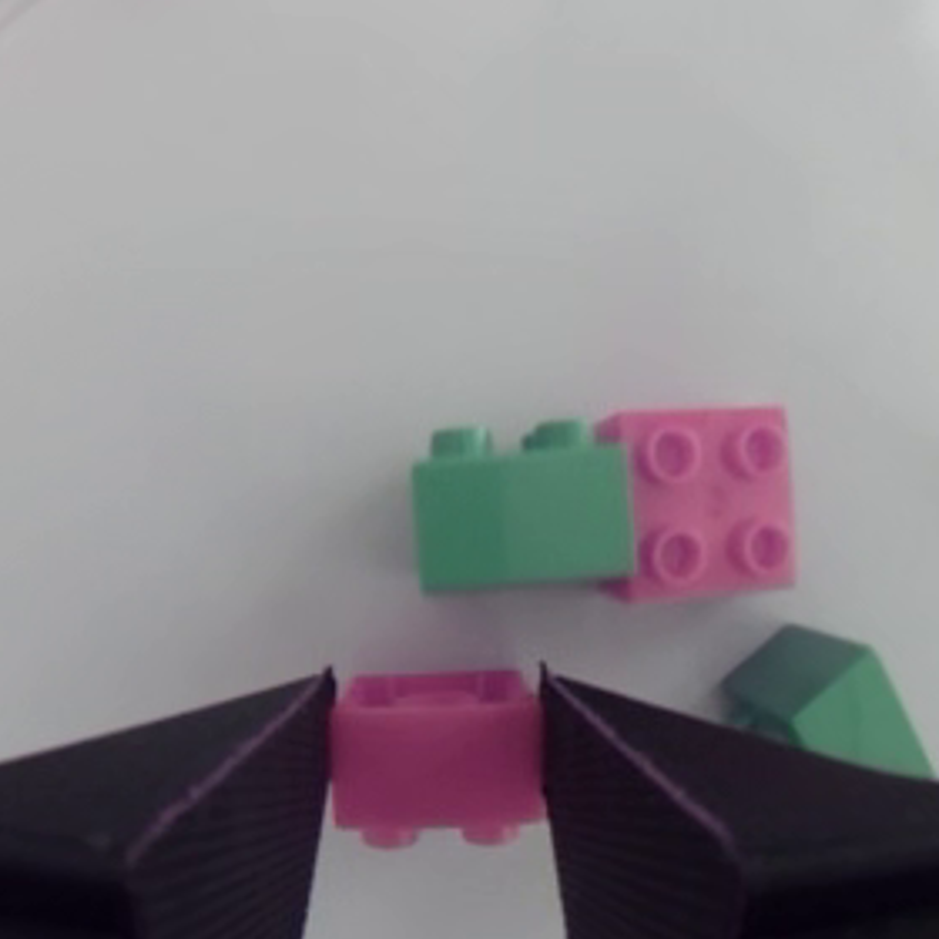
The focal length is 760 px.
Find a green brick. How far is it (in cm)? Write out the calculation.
Pixel: (521, 514)
Edge pixels: (413, 513), (627, 496)
Apparent span = sqrt((627 - 413)**2 + (513 - 496)**2) = 215 px
Physical span ~ 3.1 cm
Depth = focal length * physical span / apparent span = 760 * 3.1 / 215 = 11.0 cm
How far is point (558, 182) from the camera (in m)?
0.14
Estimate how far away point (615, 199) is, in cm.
14.0
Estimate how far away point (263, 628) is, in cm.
13.7
